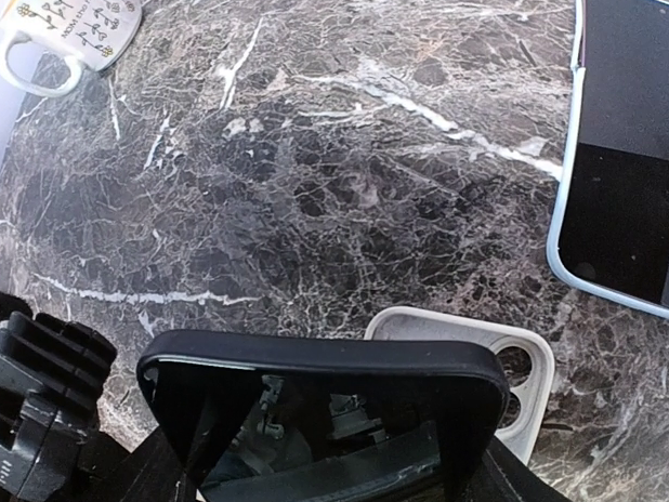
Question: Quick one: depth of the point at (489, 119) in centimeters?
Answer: around 14.6 centimeters

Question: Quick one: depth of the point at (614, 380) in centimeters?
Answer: around 11.3 centimeters

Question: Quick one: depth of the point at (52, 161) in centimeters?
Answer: around 30.1 centimeters

